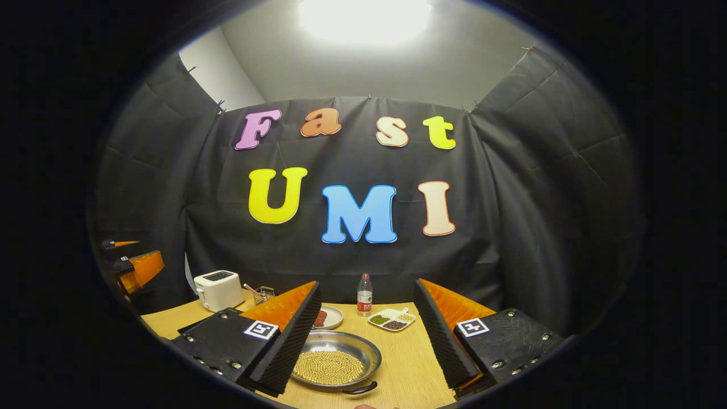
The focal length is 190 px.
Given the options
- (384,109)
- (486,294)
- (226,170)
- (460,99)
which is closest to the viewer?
(486,294)

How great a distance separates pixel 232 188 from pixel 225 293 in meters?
0.638

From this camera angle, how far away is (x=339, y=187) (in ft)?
2.847

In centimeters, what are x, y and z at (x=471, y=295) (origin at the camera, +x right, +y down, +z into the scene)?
(53.3, 48.7, 69.5)

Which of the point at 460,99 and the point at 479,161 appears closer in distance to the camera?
the point at 479,161

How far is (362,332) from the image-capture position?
1.658ft

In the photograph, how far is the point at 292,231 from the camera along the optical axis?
32.28 inches

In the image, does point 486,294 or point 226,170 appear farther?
point 226,170

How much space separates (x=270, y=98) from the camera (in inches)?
70.19

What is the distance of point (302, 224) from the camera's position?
2.717 ft

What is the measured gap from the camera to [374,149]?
0.912 m

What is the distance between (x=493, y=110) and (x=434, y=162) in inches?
23.99

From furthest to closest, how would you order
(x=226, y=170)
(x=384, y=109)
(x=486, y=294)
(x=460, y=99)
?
(x=460, y=99)
(x=384, y=109)
(x=226, y=170)
(x=486, y=294)

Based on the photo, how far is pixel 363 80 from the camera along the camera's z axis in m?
1.687

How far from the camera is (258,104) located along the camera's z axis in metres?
0.927

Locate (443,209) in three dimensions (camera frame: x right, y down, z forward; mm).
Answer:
(384, 2, 831)

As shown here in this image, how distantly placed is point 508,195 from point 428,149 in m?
0.508

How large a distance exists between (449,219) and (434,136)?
0.551m

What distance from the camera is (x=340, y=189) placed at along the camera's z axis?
2.839ft

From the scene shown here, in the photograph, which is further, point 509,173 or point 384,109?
point 384,109

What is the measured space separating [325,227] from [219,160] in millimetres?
822

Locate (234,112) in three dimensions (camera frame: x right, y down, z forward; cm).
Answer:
(-93.9, -79.1, 87.0)

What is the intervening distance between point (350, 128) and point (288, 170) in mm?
436
